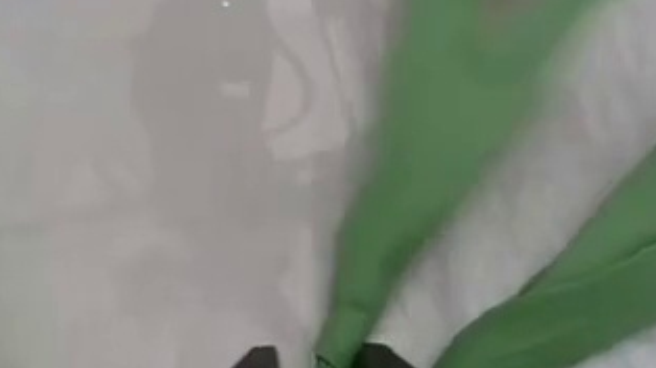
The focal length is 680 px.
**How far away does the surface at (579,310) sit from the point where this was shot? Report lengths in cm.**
about 11.4 centimetres

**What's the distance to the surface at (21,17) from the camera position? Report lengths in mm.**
about 152 millimetres

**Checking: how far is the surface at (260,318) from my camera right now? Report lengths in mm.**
about 118 millimetres

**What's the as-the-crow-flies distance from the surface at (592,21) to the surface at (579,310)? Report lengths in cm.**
about 7.2 centimetres

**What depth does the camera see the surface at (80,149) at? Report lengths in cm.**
about 13.4 centimetres

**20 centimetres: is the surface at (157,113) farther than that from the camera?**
no

